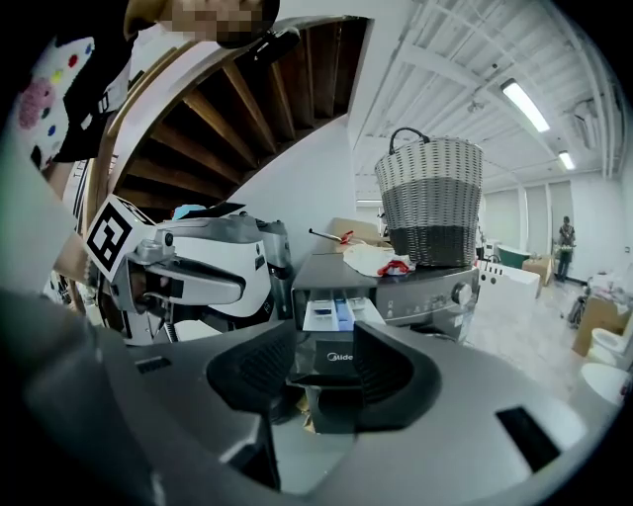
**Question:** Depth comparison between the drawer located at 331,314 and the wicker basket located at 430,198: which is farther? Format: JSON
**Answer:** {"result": "wicker basket"}

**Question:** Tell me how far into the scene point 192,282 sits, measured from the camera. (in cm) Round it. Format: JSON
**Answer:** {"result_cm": 11}

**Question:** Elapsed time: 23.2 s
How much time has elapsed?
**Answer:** 23.2 seconds

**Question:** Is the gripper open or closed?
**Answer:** The gripper is open.

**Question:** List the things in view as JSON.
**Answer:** ["washing machine", "open detergent drawer", "woven basket", "white and red cloth", "robot arm", "black and white marker", "wooden stairs", "ceiling lights", "cardboard box", "person", "gripper"]

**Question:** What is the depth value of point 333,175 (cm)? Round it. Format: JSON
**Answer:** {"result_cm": 172}

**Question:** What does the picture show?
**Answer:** A robot gripper faces a grey washing machine with its detergent drawer open and a two-tone woven basket on top, with another robot arm and a staircase to the left.

